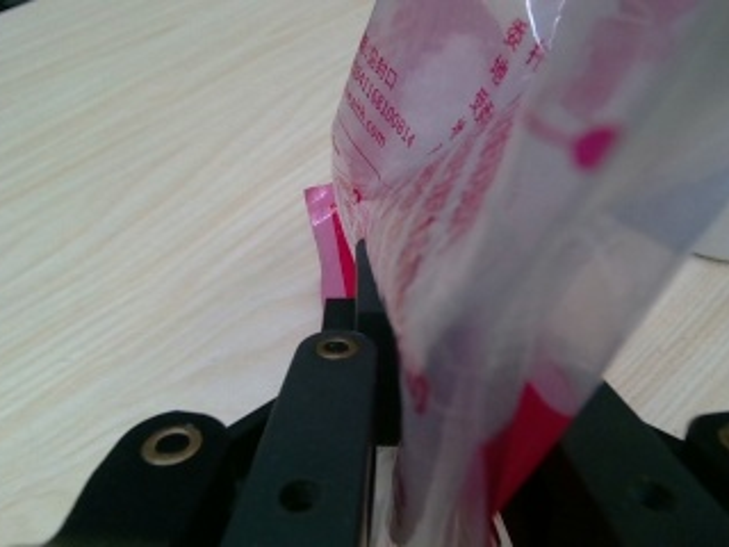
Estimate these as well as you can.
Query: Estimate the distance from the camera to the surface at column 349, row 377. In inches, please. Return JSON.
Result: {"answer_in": 2.9}
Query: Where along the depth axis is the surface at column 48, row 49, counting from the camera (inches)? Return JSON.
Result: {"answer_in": 12.7}
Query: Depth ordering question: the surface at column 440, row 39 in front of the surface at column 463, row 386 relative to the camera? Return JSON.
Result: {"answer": false}
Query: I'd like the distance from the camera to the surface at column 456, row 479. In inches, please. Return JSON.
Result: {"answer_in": 2.7}
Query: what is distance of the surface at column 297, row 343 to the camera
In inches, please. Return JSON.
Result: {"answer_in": 7.4}
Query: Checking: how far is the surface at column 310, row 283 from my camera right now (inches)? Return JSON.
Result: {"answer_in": 8.0}
